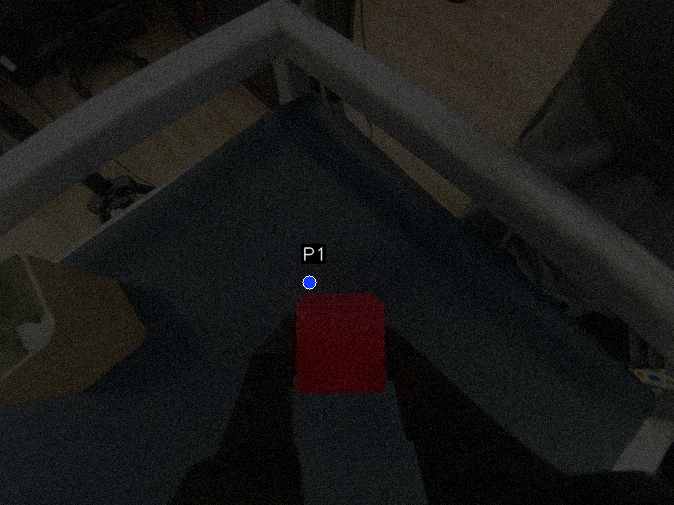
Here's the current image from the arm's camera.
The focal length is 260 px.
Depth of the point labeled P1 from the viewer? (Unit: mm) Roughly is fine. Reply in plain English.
Measured from the camera, the point labeled P1 is 222mm away.
